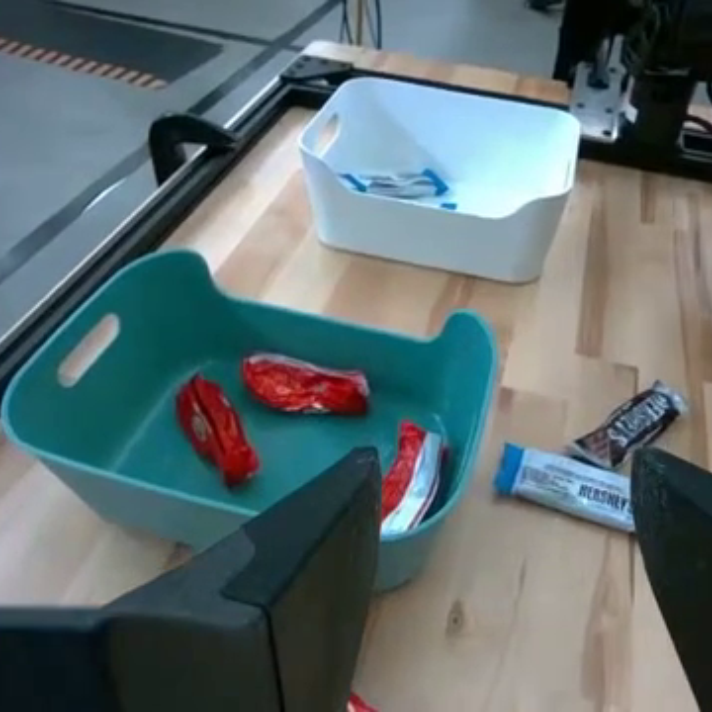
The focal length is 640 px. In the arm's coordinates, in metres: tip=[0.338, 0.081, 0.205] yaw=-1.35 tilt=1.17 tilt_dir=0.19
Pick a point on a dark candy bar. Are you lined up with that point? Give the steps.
Dark candy bar: pixel (645, 416)
Spot straight below the gripper: below the image
Error right in the image: about 0.121 m
Error up in the image: about 0.194 m
Image right, in the arm's axes = (cos(yaw), sin(yaw)) = (cos(-1.35), sin(-1.35)) = (0.219, -0.976)
Image up, in the arm's axes = (-sin(yaw), cos(yaw)) = (0.976, 0.219)
Move = error right * image right + error up * image up = 0.121 * (0.219, -0.976) + 0.194 * (0.976, 0.219) = (0.216, -0.076) m
New position = tip + move = (0.338, 0.081) + (0.216, -0.076) = (0.554, 0.005) m
Distance to move = sqrt(0.216^2 + (-0.076)^2) = 0.229 m
Lined up (within 0.02 m)? 0.229 >= 0.02, so no
